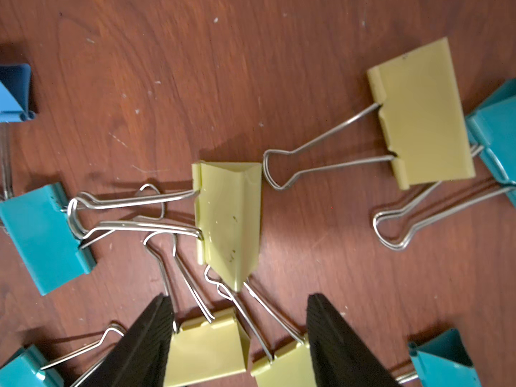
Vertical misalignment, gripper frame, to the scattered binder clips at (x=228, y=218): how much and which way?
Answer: up: 2.4 centimeters
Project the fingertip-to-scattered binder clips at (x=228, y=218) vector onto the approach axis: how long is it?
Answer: 2.3 centimeters
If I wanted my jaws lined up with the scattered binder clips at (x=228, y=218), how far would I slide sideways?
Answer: left: 0.7 centimeters
